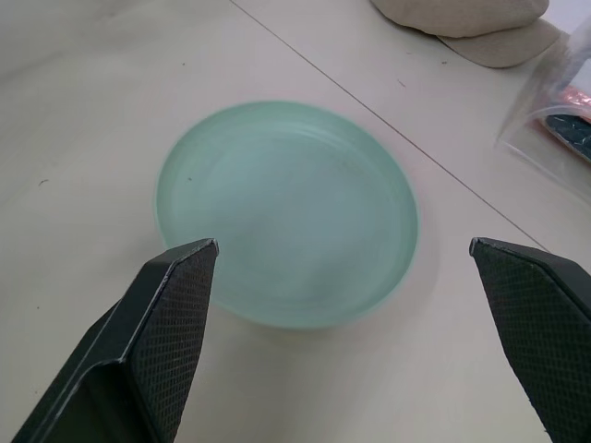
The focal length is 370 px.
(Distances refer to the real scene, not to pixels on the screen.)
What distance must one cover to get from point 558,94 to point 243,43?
1.101 feet

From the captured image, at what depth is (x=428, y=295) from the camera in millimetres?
278

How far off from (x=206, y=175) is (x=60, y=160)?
0.348 feet

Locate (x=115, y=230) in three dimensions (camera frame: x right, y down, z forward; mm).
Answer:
(-119, 6, 247)

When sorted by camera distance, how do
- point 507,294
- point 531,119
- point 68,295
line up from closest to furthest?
point 507,294, point 68,295, point 531,119

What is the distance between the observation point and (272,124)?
0.314 meters

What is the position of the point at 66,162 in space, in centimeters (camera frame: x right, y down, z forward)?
(-16.5, -4.3, 26.6)

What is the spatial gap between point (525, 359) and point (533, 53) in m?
0.516

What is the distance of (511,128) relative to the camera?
40.4cm

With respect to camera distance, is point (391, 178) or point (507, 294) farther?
point (391, 178)

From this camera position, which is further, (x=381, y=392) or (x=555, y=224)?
(x=555, y=224)

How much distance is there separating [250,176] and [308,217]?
57 mm

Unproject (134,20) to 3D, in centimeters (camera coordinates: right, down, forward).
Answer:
(-15.8, -20.3, 36.4)

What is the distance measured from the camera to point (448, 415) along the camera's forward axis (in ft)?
0.753

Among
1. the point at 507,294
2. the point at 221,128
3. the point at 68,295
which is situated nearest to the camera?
the point at 507,294

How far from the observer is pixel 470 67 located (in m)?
0.449

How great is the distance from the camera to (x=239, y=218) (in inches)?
10.69

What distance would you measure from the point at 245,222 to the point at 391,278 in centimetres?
11.3

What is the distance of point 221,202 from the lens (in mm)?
274

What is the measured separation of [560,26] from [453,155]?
0.308 meters

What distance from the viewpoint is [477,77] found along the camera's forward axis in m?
0.441

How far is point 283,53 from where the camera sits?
38.8cm

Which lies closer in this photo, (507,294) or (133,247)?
(507,294)
